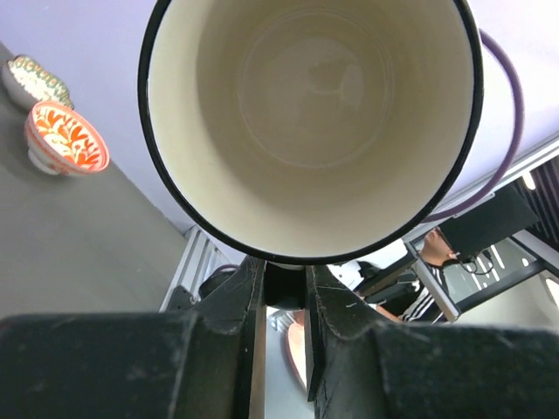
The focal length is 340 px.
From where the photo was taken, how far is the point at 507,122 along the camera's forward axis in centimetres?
70.9

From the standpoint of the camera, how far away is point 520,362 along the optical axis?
0.100ft

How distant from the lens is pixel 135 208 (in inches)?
24.08

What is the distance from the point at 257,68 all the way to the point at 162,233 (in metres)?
0.562

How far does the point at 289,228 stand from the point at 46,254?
40.2cm

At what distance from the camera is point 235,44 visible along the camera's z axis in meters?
0.124

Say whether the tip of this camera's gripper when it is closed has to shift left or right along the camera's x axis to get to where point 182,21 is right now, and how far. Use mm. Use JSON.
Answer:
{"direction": "left", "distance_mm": 30}

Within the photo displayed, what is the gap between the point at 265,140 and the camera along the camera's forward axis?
0.472 feet

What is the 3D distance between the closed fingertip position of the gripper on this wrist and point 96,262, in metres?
0.405

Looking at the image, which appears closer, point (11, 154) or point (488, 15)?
point (11, 154)

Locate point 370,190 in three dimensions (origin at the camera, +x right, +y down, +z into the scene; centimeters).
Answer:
(3.1, -0.7, 12.2)

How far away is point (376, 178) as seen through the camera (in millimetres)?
124

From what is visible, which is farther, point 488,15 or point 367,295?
point 488,15

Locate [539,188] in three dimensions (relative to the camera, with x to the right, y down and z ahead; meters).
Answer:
(2.458, -0.212, 3.246)

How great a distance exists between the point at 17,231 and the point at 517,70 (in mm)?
859

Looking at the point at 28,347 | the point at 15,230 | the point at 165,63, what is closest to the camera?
the point at 28,347

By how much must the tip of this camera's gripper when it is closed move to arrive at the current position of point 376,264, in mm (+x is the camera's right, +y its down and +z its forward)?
(140, 63, 369)

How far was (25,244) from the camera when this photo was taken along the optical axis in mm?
383

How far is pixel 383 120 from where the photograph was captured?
0.133m

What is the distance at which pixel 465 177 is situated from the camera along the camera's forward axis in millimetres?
776

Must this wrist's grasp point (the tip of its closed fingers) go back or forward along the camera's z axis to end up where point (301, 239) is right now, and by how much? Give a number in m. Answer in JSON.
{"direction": "back", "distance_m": 0.038}

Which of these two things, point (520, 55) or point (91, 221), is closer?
point (91, 221)

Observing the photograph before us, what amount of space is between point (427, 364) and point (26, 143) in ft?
1.915

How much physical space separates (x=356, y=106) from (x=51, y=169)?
475 mm

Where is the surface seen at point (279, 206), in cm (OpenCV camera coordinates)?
(-0.1, -0.1, 12.5)

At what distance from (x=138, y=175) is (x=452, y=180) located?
27.13 inches

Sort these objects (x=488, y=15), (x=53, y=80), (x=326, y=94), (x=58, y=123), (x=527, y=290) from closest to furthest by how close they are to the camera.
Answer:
(x=326, y=94), (x=58, y=123), (x=53, y=80), (x=488, y=15), (x=527, y=290)
